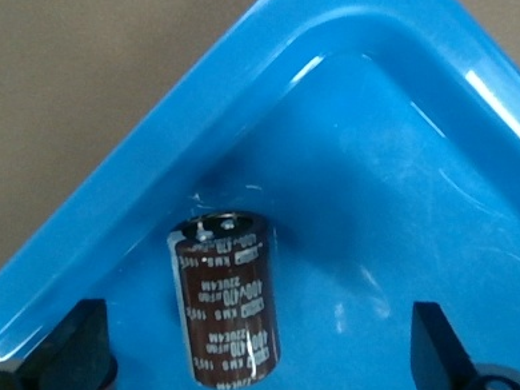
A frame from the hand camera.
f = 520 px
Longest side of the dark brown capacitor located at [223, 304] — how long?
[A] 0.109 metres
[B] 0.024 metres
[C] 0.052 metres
[C] 0.052 metres
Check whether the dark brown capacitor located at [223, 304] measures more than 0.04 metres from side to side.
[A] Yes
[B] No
[B] No
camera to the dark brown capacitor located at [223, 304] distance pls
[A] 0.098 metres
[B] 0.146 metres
[B] 0.146 metres
